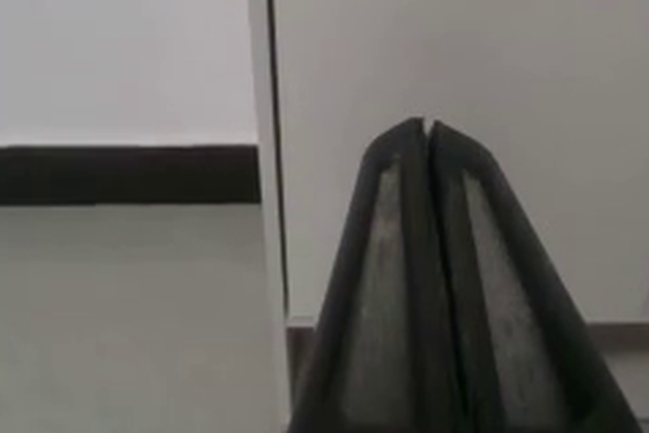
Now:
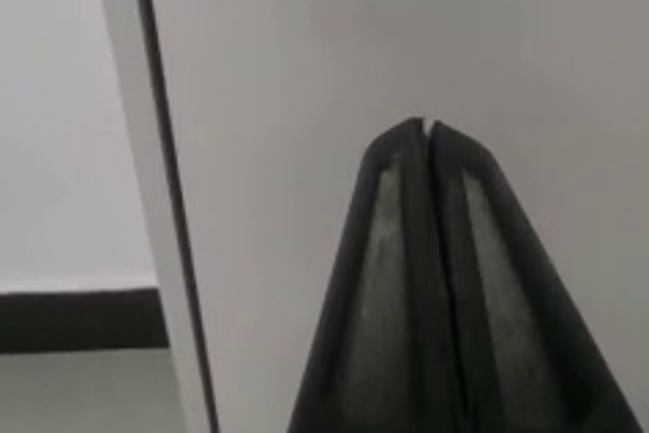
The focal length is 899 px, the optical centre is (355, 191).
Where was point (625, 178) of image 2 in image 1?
out of view
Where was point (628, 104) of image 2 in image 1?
out of view
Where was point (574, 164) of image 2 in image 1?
out of view
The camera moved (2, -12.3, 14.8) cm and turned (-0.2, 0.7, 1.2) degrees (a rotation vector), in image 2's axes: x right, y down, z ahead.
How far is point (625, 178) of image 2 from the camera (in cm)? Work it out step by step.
In image 1: out of view, so can't triangulate
Depth ≈ 25.2 cm
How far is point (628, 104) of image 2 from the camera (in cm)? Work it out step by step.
In image 1: out of view, so can't triangulate
Depth ≈ 23.2 cm
